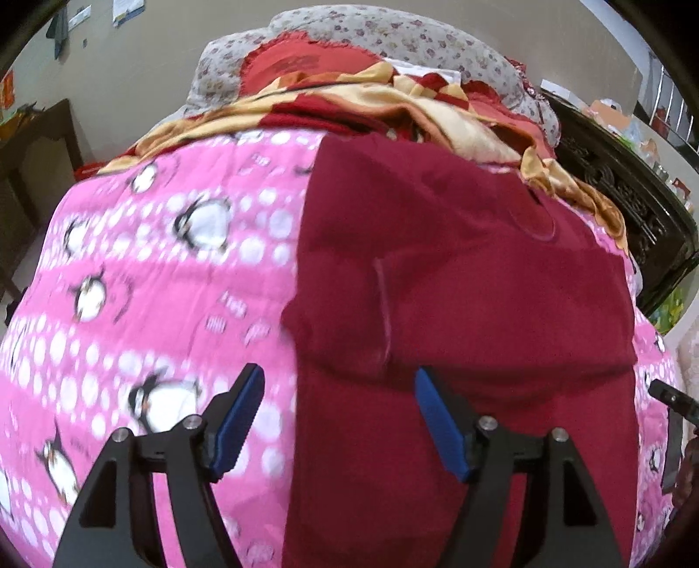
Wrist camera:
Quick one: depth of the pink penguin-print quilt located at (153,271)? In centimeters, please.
About 16.7 cm.
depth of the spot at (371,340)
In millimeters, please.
I'd estimate 143 mm.
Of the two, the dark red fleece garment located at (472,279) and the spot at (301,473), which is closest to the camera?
The closer one is the spot at (301,473).
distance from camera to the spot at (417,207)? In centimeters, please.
About 16.9 cm from the camera.
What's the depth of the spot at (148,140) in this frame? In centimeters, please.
I'd estimate 27.3 cm.
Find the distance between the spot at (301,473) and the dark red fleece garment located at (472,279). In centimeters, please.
15.0 cm or so.
